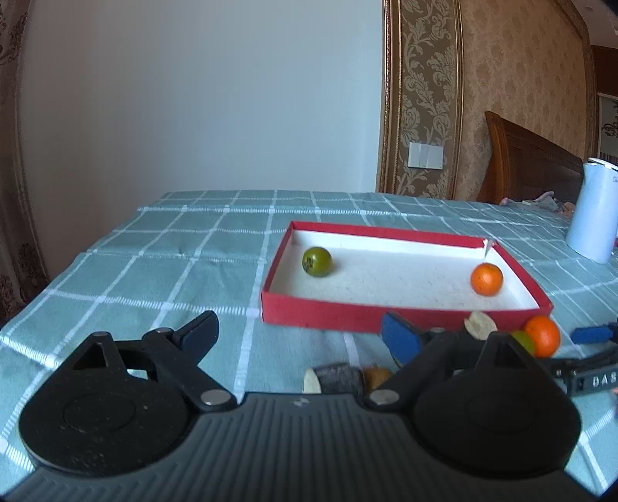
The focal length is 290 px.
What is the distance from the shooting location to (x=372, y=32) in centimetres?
76.0

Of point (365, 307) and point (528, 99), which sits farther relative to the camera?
point (528, 99)

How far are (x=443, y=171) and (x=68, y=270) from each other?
3.889 feet

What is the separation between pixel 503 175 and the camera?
1028 mm

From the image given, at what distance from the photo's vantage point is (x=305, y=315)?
243 millimetres

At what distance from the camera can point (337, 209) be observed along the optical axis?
22.73 inches

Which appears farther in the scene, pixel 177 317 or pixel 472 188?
pixel 472 188

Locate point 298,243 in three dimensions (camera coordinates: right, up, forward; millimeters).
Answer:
(-3, 1, 412)

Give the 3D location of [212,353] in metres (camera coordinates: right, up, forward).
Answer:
(-0.073, -0.090, 0.219)

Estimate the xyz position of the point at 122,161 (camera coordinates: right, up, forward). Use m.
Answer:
(-0.552, 0.256, 0.744)

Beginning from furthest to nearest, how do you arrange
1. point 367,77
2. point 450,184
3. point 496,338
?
point 450,184
point 367,77
point 496,338

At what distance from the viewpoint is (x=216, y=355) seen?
0.714 ft

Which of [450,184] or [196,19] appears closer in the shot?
[196,19]

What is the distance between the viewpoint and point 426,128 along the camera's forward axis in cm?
92.0

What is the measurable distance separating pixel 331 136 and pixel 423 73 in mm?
430

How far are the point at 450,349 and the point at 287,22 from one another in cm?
97.1

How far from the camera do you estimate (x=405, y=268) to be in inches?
14.15

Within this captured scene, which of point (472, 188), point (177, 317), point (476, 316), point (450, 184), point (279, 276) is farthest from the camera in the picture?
point (472, 188)

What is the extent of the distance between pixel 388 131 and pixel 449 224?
464 millimetres

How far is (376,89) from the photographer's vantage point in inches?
32.83

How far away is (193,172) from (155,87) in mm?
303

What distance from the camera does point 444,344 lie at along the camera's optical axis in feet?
0.271

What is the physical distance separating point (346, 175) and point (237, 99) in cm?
44.9
